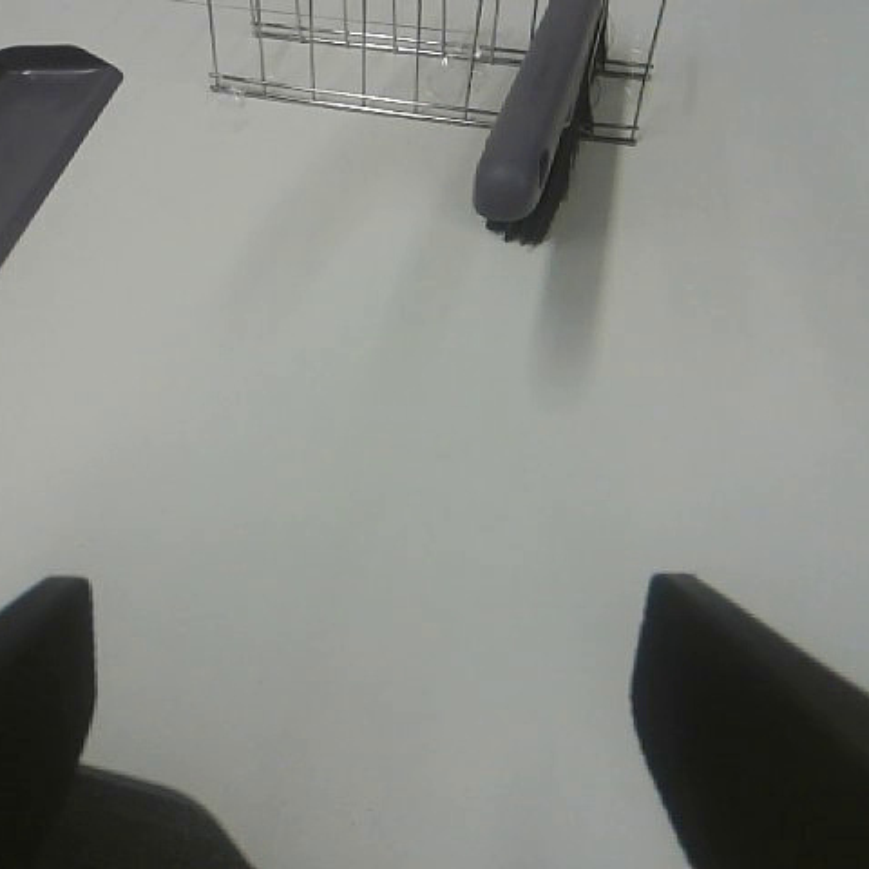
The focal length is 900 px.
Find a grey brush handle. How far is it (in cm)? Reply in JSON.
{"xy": [538, 107], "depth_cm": 40.5}
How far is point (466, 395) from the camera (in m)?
0.46
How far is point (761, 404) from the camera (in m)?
0.45
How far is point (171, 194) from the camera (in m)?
0.57
